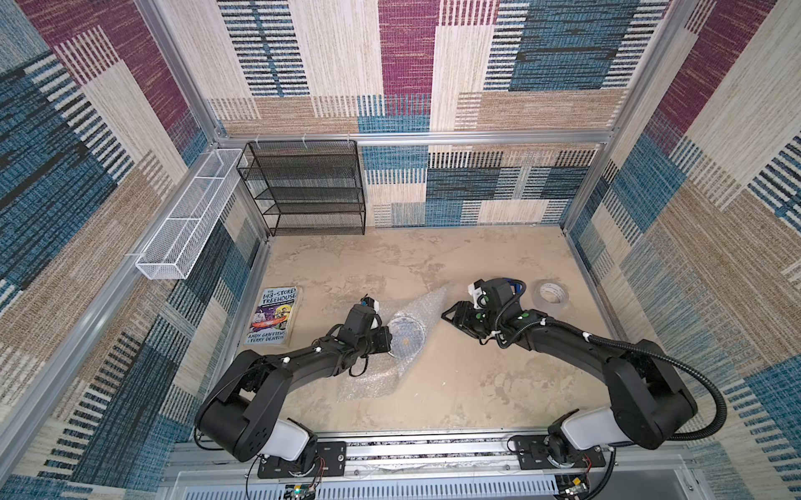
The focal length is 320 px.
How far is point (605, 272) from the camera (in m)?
1.051
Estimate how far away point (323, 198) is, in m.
1.160
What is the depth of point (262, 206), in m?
1.164
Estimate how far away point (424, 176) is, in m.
1.099
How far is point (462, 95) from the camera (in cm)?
87.5
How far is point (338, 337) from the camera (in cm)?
72.8
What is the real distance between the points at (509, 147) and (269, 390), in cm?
94.9
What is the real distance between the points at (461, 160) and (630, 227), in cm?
54.3
